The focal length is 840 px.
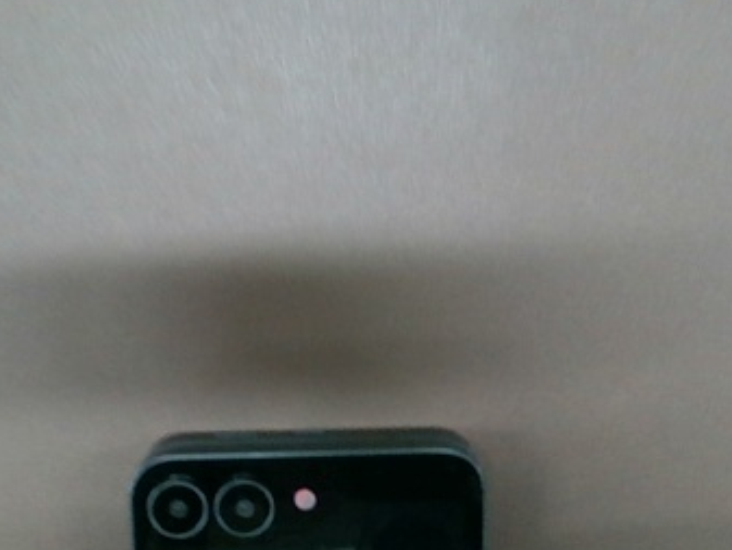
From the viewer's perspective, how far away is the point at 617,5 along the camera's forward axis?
0.167m

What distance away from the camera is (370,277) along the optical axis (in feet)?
0.559

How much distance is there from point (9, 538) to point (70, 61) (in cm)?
9.9

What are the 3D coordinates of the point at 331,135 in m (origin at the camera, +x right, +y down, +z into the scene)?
(-0.007, -0.027, 0.167)

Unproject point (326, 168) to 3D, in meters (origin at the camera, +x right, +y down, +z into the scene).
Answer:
(-0.008, -0.021, 0.167)

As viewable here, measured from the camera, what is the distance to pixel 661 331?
6.91 inches

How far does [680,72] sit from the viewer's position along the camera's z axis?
0.169 m

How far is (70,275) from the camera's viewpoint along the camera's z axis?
0.166m

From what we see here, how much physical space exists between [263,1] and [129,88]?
0.031 meters

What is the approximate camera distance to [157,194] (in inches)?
6.52

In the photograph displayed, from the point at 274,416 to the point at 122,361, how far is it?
3.3 centimetres

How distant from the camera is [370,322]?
0.563 ft

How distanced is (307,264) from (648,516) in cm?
9.1

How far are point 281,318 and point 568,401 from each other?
0.062 metres

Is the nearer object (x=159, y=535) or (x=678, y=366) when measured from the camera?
(x=159, y=535)

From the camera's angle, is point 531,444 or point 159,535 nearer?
point 159,535

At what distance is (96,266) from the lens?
0.167m

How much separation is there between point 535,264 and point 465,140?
29 mm

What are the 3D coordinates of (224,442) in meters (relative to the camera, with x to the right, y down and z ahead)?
(-0.028, 0.033, 0.163)

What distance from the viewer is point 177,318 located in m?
0.169
